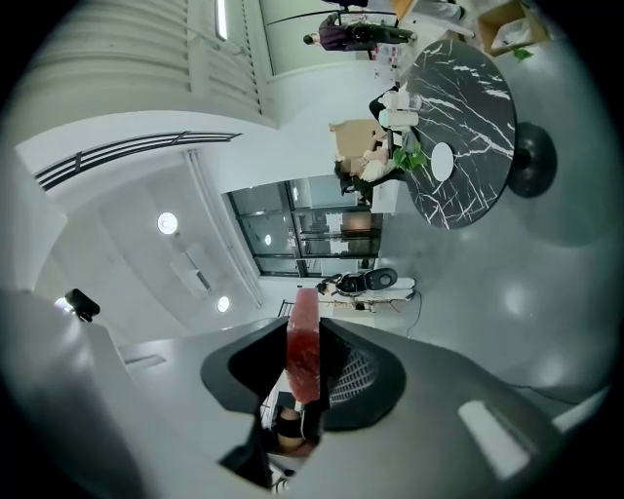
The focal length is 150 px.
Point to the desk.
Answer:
[478, 98]

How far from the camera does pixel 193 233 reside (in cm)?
395.1

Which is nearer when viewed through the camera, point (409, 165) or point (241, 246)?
point (409, 165)

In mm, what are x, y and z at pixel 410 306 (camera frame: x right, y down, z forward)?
(1733, 1023, 2144)

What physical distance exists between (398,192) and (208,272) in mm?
5717

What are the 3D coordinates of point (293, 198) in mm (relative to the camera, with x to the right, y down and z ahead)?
(-447, -1380, 4068)

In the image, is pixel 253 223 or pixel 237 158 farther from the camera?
pixel 253 223

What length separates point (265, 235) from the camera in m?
5.05

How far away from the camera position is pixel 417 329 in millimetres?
1776

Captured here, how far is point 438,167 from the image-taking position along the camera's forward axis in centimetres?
47.2

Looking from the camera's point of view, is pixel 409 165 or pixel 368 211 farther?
pixel 368 211

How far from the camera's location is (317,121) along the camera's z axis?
2582 millimetres

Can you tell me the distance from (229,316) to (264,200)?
4.66 metres

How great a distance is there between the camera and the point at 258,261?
5.88 m

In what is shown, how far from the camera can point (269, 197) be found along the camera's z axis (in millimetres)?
4168

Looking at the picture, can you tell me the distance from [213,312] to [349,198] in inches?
233.55

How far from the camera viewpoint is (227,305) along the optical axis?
461.1 cm

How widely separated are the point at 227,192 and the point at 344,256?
4372 millimetres
